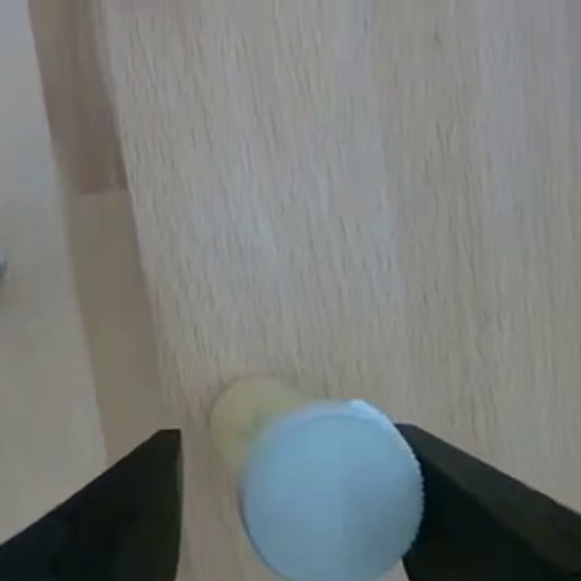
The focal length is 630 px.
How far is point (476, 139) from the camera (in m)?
0.149
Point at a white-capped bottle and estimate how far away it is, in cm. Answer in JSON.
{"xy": [328, 493], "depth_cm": 8.4}
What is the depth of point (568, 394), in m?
0.157
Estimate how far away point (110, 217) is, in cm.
28.1
